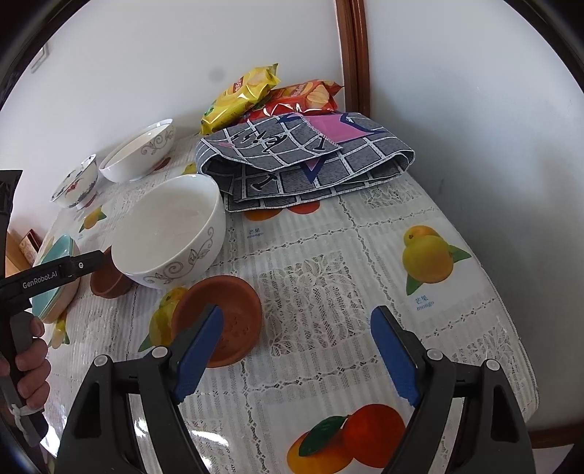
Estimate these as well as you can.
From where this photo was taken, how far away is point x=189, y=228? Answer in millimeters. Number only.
223
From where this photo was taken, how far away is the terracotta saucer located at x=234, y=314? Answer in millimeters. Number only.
154
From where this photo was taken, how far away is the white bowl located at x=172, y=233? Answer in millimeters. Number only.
222
